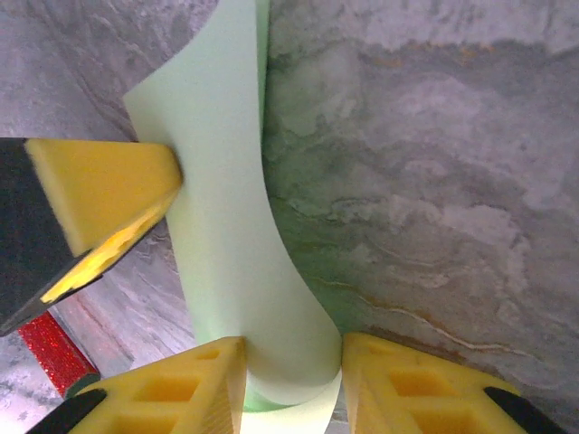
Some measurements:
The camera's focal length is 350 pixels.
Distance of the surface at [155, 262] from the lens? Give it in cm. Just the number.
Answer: 17.2
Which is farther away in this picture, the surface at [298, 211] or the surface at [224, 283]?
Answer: surface at [224, 283]
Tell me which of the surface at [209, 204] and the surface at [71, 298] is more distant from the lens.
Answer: surface at [71, 298]
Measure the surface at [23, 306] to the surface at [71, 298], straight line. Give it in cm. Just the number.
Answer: 30.2
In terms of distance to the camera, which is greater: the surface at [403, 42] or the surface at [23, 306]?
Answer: surface at [23, 306]
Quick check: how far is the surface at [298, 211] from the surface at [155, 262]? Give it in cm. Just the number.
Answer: 10.7
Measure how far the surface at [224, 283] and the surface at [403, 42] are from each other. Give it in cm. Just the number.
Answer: 8.5
